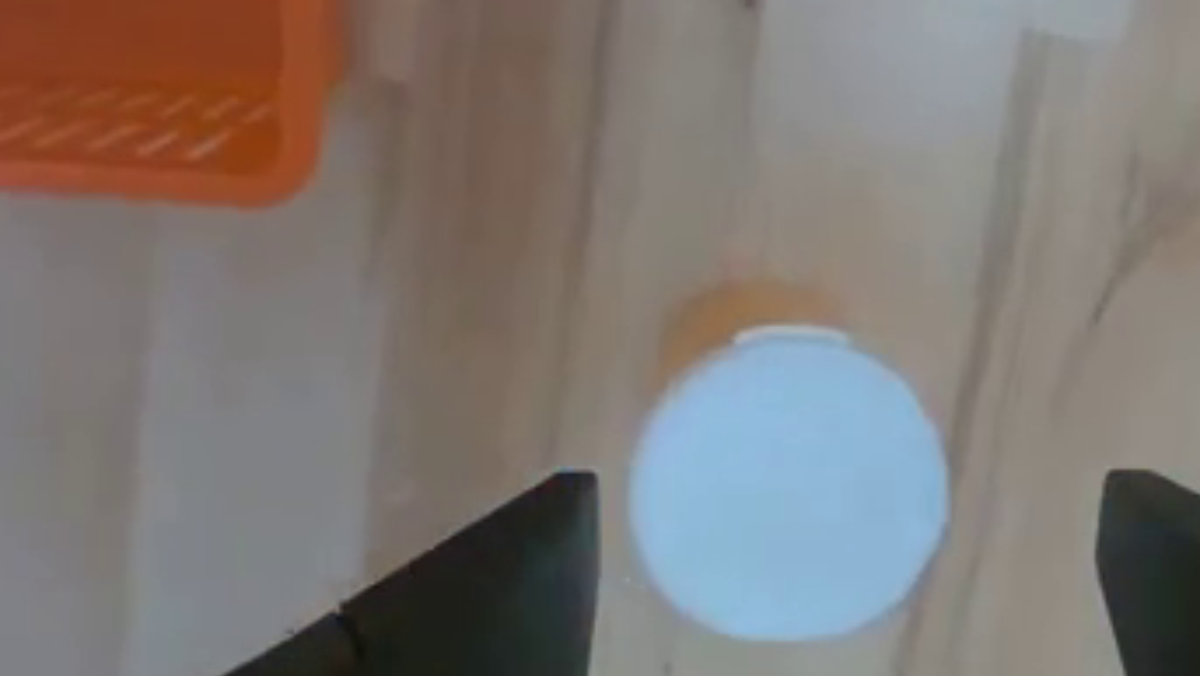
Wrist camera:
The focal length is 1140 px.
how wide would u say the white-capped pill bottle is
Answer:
Approximately 44 millimetres.
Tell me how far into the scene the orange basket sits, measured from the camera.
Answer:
Maybe 201 millimetres.
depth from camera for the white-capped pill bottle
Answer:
Roughly 158 millimetres from the viewpoint.
